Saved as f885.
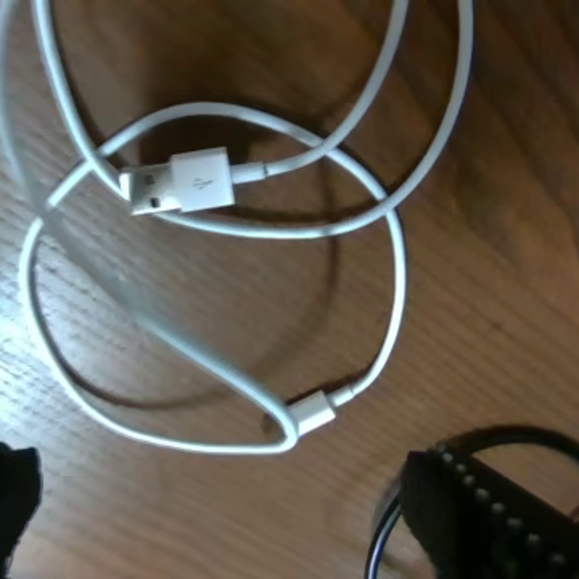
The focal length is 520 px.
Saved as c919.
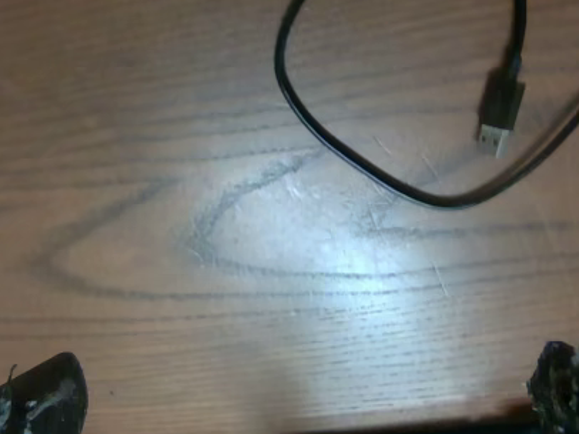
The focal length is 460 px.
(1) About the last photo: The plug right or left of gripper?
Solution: right
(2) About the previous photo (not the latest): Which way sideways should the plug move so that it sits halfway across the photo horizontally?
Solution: right
